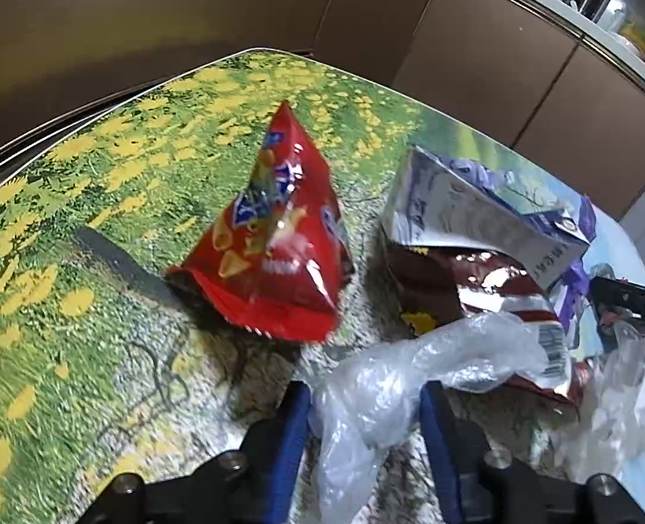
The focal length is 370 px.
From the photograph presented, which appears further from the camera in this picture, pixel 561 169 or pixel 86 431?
pixel 561 169

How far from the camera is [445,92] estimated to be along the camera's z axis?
103.5 cm

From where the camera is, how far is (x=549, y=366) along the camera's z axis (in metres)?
0.121

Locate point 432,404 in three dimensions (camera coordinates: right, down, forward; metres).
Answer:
(0.032, 0.042, 0.100)

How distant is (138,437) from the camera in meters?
0.102

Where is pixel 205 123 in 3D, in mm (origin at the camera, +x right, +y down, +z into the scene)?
(-88, -102, 249)

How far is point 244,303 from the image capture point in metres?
0.104

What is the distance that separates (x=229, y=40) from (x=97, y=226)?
1.163 feet

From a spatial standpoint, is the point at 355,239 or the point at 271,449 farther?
the point at 355,239

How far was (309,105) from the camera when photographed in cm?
31.6

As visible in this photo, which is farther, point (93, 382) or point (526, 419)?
point (526, 419)

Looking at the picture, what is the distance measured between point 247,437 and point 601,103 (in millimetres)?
1215

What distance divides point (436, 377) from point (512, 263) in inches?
3.69

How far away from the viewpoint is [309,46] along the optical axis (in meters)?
0.567

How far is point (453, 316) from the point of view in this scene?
143 mm

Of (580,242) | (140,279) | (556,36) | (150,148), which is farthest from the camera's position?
(556,36)

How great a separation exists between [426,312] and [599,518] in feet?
0.381

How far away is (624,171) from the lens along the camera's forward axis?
84.6 cm

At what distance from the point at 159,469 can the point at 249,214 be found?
9.6 centimetres

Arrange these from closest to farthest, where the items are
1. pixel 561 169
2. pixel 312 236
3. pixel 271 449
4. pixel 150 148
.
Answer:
pixel 271 449 < pixel 312 236 < pixel 150 148 < pixel 561 169

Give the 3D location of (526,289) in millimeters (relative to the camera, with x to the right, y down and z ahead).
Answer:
(101, 12, 162)

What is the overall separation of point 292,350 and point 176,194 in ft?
0.359

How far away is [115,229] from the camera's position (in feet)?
0.527
